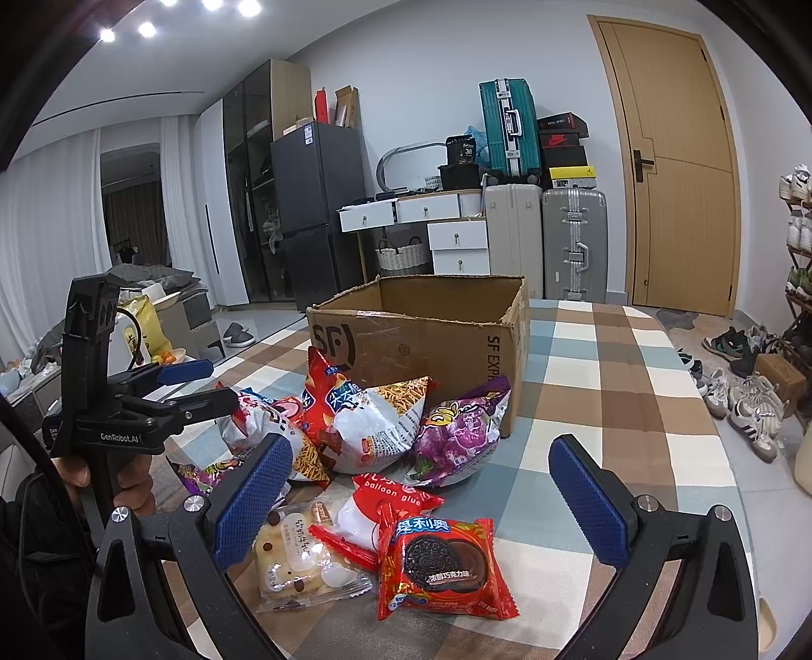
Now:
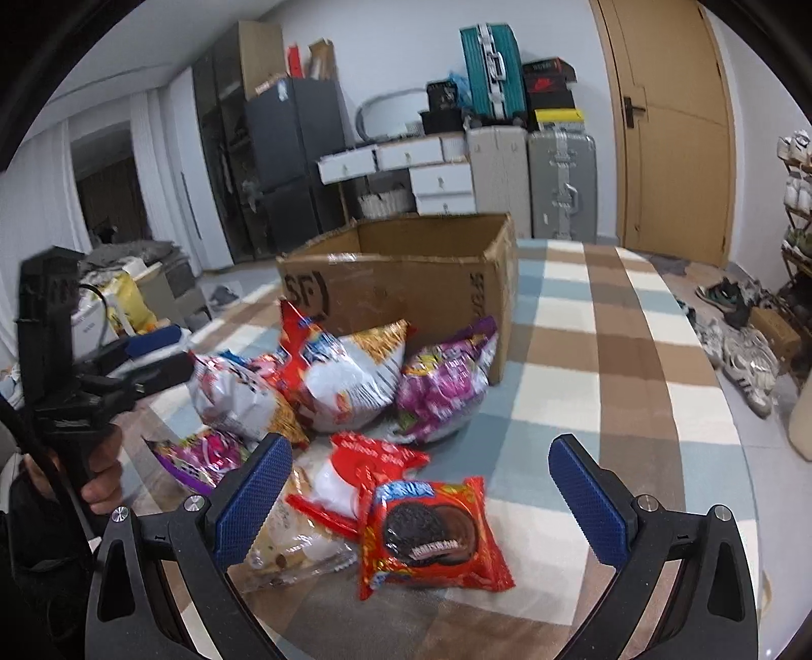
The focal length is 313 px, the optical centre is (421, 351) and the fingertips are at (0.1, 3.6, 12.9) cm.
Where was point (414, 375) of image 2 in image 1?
[434, 426]
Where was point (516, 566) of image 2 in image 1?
[521, 598]
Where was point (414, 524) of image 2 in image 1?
[431, 554]
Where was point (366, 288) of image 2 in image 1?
[391, 344]
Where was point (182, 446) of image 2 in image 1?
[207, 472]
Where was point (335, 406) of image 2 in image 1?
[361, 449]
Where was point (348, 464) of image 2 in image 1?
[370, 502]
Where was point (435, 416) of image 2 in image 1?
[451, 463]
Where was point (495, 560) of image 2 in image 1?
[502, 591]
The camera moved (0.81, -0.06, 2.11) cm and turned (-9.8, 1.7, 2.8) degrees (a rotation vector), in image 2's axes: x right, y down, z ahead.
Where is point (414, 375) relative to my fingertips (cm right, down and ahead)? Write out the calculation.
Match in image 1: (434, 426)
Lens distortion: small
Corrected for the turn = (434, 426) rotated by (9.8, -1.7, -2.8) degrees = (427, 371)
Parallax in x = 427 - 414 = 13 px
Pixels from centre = 427 - 421 = 6 px
Depth = (focal length * move right - pixels from centre * move ahead) / parallax = (313 * 0.81 - 6 * 2.11) / 13 = (253.53 - 12.66) / 13 = 240.87 / 13 = 18.5 cm
Right of the camera = (x - centre x) * depth / focal length = (414 - 421) * 18.5 / 313 = -0.4 cm
Down from the camera = (y - centre y) * depth / focal length = (375 - 351) * 18.5 / 313 = 1.4 cm
From the fingertips = (right, down, depth) - fingertips = (-0.4, 1.4, 18.5) - (0.1, 3.6, 12.9) = (-0.5, -2.2, 5.6) cm
Would the fingertips close on that exact spot? no
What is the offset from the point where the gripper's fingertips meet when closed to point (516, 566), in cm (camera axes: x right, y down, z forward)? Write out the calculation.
Match in image 1: (521, 598)
Lens distortion: too large to triangulate
Depth: about 12.6 cm
Right of the camera: about 4.9 cm
Down from the camera: about 10.9 cm
From the fingertips = (right, down, depth) - fingertips = (4.9, 10.9, 12.6) - (0.1, 3.6, 12.9) = (4.8, 7.3, -0.3) cm
Would the fingertips close on that exact spot? no
